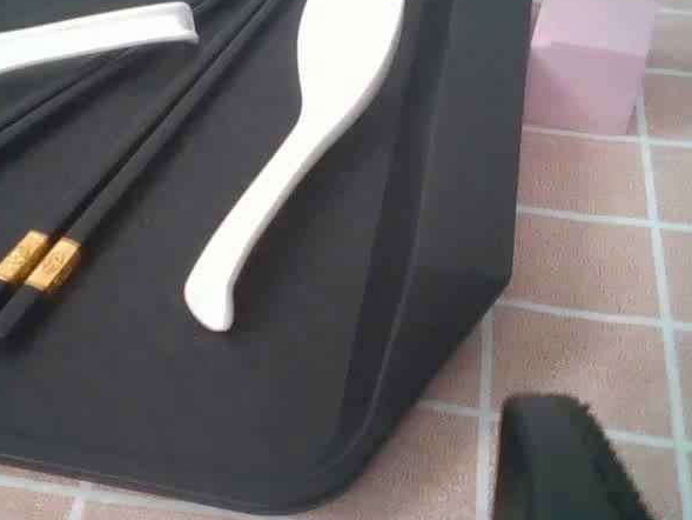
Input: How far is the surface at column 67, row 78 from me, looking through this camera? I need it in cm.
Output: 36.9
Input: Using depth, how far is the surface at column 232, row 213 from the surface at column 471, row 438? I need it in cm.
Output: 9.2
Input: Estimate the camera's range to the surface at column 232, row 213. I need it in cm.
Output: 31.1
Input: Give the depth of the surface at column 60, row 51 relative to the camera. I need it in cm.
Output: 37.3
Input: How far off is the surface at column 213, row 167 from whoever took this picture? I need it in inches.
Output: 13.6
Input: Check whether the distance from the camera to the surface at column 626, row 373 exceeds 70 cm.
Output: no
